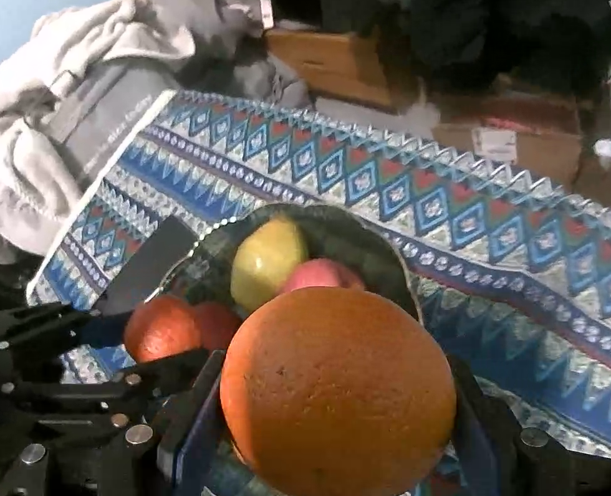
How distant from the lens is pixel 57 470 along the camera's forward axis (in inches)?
2.45

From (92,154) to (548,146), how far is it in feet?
2.40

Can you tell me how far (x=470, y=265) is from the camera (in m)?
0.28

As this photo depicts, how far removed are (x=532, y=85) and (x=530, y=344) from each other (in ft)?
2.04

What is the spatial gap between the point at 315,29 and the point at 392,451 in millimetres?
896

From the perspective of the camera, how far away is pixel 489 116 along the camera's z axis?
620 millimetres

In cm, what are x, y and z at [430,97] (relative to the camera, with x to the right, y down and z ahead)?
(28.5, -35.5, 81.7)

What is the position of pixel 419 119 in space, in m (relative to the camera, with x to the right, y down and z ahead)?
(0.260, -0.299, 0.829)

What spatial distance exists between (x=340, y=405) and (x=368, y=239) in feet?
0.69

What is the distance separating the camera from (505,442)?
66 millimetres

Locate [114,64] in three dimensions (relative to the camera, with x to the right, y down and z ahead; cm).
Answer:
(-29.7, -28.1, 49.0)

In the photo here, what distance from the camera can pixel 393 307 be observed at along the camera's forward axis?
0.09 meters

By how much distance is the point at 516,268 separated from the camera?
0.796 ft

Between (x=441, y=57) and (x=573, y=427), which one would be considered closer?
(x=573, y=427)

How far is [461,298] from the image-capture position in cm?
26.6

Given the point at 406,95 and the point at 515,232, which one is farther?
the point at 406,95

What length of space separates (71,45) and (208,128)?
11.44 inches

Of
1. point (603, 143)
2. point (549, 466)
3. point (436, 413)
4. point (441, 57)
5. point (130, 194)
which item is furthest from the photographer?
point (130, 194)

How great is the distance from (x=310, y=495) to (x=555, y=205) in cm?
26.8

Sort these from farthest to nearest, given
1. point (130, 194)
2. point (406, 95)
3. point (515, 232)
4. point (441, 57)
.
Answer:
point (406, 95) → point (130, 194) → point (441, 57) → point (515, 232)

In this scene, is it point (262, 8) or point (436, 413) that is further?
point (262, 8)

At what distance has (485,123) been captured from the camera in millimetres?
615

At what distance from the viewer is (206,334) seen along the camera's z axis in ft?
0.64
